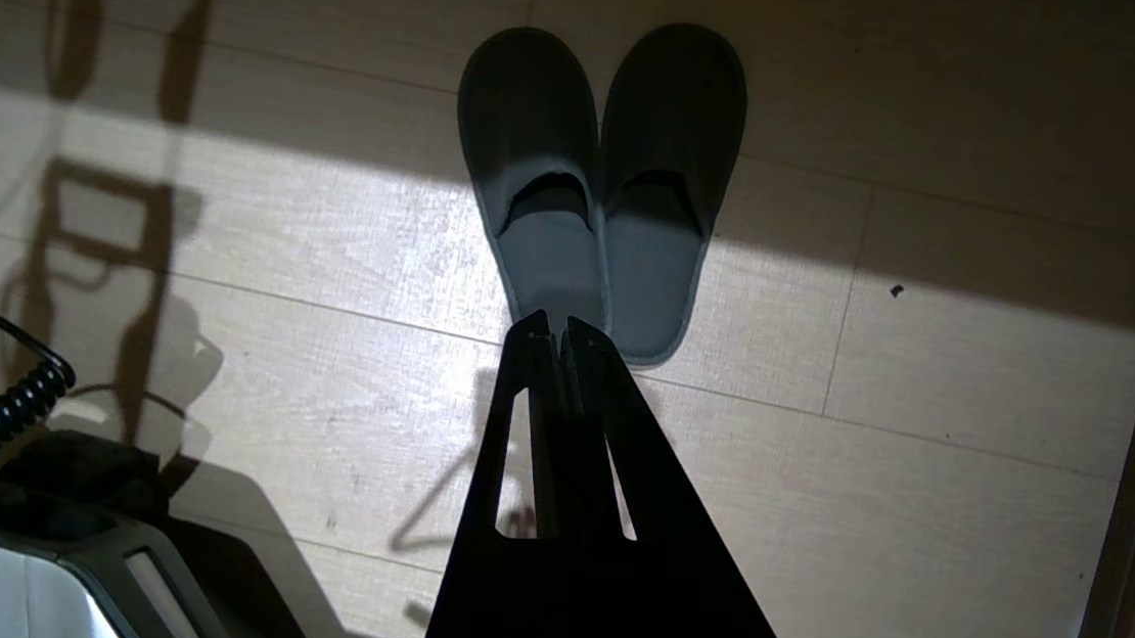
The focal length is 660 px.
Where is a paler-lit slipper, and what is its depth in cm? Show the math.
Location: (678, 98)
Endpoints: (601, 180), (719, 207)
Size in the image = √((719 − 601)² + (207 − 180)²) = 121 px
Actual size ≈ 9.8 cm
Distance from the camera = focal length × actual size / size in the image = 660 × 9.8 / 121 = 53.5 cm
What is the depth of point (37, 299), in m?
0.554
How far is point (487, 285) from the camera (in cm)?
54.9
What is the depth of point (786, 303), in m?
0.543
